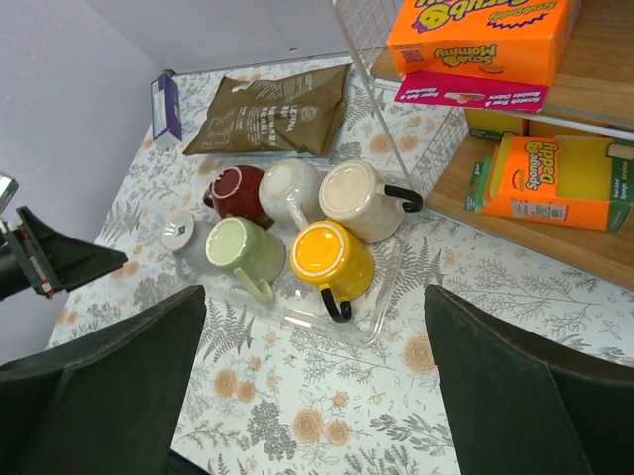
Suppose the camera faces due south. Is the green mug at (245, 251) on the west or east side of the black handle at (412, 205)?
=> east
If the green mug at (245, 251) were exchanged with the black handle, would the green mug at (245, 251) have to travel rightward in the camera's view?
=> yes
